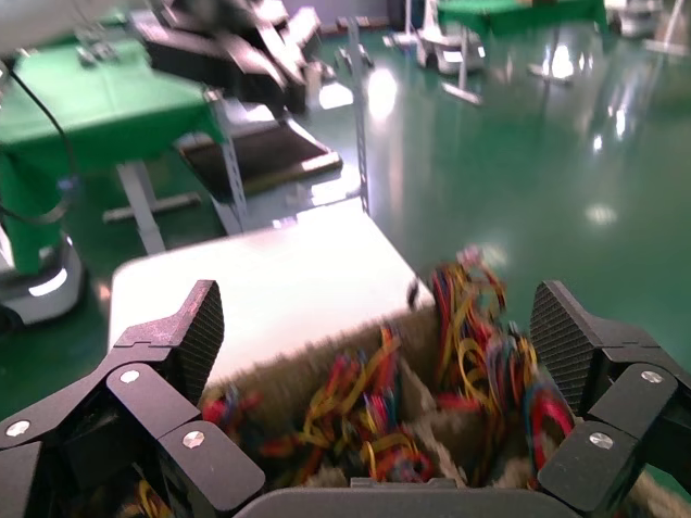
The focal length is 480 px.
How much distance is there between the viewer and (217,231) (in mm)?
1993

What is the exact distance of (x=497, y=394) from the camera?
1.159ft

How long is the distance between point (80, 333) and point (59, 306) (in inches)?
4.91

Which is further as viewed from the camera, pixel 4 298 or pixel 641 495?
pixel 4 298

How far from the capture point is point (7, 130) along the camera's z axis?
1094 millimetres

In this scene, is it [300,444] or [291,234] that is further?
[291,234]

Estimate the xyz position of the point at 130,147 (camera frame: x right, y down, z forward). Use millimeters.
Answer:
(-531, -277, 1171)

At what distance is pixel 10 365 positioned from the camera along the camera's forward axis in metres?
1.468

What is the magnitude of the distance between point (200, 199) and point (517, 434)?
2.053 m

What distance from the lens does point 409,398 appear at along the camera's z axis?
423mm

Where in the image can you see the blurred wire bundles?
[468,336]

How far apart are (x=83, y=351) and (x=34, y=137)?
0.722 m

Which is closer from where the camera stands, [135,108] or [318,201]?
[135,108]

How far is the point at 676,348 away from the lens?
139.0 cm

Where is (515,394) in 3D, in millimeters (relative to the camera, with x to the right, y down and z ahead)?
(129, 103, 357)

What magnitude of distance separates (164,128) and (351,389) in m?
1.005

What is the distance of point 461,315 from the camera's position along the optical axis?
0.439 meters

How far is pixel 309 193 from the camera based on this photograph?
1673 millimetres
